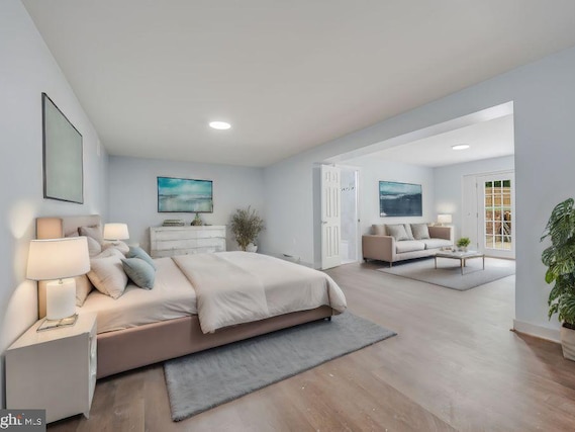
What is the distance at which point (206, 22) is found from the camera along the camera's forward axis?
181 cm

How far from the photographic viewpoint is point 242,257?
3.67m

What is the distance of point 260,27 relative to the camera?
1.84 metres

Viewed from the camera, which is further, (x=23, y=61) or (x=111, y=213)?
(x=111, y=213)

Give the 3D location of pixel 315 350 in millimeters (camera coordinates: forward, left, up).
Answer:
(2218, -243, -1126)

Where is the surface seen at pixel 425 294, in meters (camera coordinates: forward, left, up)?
(3.61, -1.93, -1.10)

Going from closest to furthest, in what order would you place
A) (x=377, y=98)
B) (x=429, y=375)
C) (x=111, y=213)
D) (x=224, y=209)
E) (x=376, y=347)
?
(x=429, y=375) < (x=376, y=347) < (x=377, y=98) < (x=111, y=213) < (x=224, y=209)

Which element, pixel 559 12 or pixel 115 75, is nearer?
pixel 559 12

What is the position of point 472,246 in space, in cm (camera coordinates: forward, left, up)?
(685, -493, -80)

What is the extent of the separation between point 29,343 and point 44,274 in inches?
13.7

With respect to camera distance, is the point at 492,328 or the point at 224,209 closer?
the point at 492,328

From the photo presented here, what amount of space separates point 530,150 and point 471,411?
2228 mm

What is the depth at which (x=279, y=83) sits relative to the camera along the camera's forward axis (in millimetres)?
2604

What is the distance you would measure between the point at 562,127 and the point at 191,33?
304 cm

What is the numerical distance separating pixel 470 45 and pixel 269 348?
2937mm

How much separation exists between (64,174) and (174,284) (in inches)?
52.2

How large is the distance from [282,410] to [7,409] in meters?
1.39

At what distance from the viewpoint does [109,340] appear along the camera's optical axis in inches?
74.2

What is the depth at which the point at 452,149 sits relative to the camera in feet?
17.9

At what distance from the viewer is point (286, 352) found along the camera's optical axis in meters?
2.21

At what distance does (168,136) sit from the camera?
14.2 ft

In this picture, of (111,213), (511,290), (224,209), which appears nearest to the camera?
(511,290)

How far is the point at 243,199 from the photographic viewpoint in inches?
278
